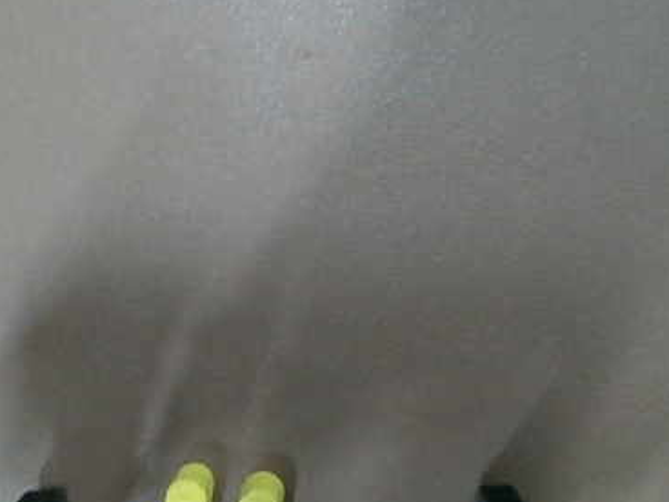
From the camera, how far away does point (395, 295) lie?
0.460ft

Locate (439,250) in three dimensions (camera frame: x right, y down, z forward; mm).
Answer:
(20, 0, 139)

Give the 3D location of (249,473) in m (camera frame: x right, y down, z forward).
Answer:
(-0.018, 0.046, 0.146)

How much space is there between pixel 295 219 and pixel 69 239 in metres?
0.045

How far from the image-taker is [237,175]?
0.137 m

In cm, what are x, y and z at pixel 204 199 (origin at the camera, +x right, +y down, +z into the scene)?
(-2.6, -1.0, 13.8)

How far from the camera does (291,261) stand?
0.458 feet

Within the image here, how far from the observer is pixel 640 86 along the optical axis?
0.134 m

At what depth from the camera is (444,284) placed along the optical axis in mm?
140

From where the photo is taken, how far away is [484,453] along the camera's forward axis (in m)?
0.144

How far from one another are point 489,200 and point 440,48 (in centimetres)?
3.1

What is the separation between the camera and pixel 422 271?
140mm

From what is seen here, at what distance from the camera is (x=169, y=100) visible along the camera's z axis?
0.444 feet

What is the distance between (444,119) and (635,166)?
0.038 metres

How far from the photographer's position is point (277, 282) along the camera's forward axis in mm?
140

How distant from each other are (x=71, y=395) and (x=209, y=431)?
2.9 centimetres

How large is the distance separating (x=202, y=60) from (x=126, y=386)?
6.7 centimetres

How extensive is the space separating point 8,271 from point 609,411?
0.125m
